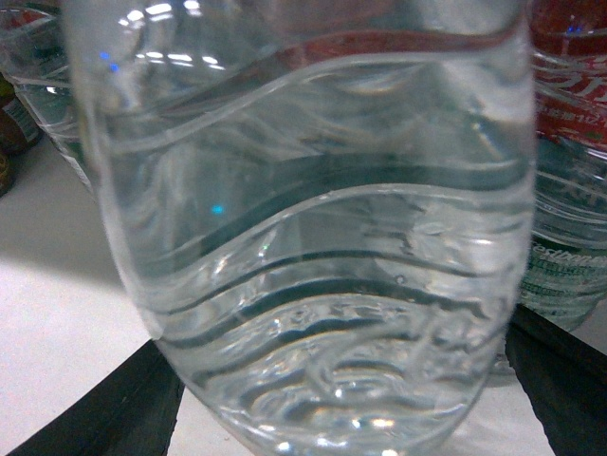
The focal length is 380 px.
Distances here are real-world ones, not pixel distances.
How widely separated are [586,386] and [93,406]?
3.58 inches

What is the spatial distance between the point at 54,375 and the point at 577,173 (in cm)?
24.8

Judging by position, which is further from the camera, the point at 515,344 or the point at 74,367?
the point at 74,367

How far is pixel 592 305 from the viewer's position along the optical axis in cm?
12.0

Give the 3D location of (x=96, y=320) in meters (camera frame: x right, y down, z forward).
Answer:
(-0.126, 0.049, 0.224)

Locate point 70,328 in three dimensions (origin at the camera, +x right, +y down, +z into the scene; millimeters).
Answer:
(-140, 53, 222)

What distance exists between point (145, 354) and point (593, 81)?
10.5 centimetres

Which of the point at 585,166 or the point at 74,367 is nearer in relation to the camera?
the point at 585,166

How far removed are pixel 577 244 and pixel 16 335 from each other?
27.7 centimetres

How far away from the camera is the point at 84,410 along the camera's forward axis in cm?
6.7

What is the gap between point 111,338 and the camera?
0.216 metres

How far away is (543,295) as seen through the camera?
111mm

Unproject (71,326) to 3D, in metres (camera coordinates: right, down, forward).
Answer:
(-0.140, 0.052, 0.223)

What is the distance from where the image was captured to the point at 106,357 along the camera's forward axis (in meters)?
0.208

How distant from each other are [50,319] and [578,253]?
10.38 inches

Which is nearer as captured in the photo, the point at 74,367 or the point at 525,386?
the point at 525,386

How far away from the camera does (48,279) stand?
0.247 metres

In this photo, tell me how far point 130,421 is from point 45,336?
0.194m

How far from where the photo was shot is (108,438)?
65 mm

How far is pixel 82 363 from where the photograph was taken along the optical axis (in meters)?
0.207

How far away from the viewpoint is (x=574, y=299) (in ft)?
0.366
